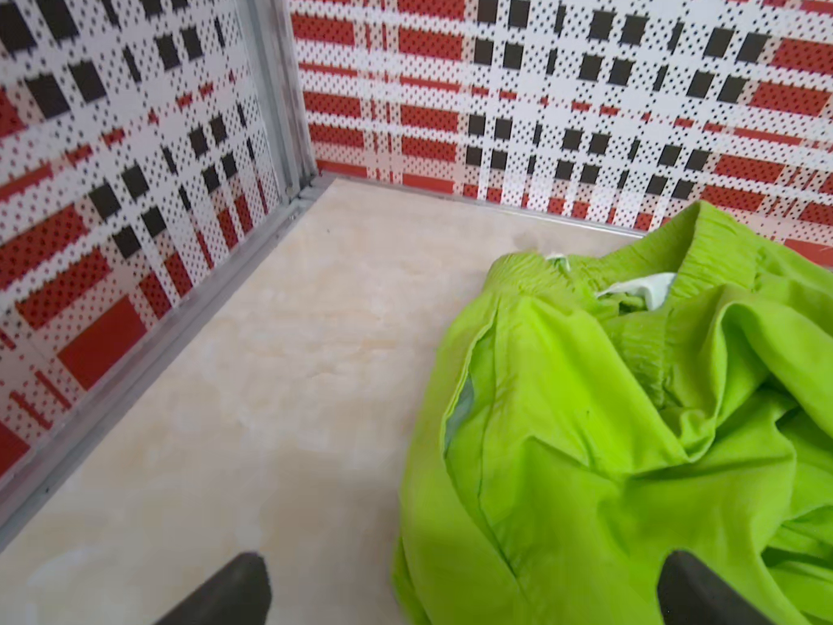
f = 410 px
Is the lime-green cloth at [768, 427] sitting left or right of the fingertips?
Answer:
Pretty sure it's right.
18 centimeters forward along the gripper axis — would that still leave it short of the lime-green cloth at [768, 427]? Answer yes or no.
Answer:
No
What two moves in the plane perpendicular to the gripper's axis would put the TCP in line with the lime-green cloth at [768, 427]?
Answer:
Shift 14.9 centimeters to the right and 3.4 centimeters down.
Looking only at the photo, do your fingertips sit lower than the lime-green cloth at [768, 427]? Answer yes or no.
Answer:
Yes.
